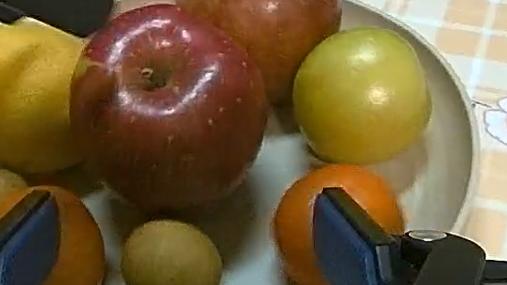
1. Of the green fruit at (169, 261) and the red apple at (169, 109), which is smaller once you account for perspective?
green fruit
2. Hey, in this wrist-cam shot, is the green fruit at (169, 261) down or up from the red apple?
down
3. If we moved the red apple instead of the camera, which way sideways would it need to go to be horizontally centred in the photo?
right
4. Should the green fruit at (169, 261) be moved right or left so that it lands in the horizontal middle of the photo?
right
